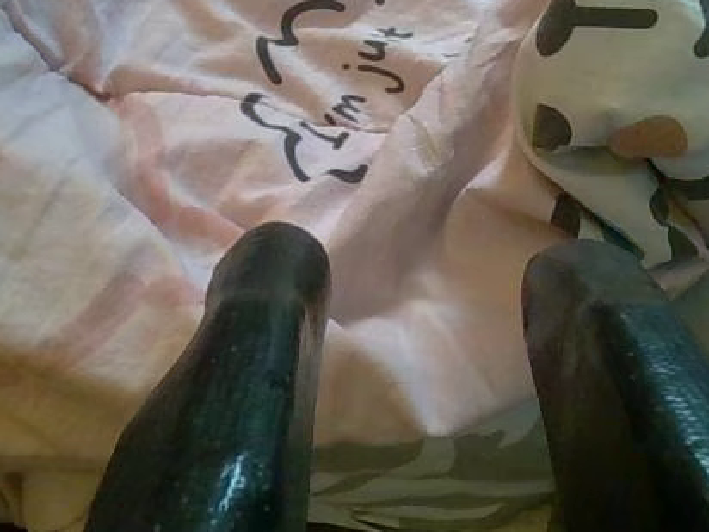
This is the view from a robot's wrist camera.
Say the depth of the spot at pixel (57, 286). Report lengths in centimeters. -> 19.1
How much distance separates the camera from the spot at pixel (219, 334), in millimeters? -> 71
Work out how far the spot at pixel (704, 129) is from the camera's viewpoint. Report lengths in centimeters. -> 18.8
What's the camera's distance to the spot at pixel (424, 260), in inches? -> 9.4
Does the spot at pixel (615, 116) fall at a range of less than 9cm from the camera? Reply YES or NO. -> NO
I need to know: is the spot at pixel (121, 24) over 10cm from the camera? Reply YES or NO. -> YES
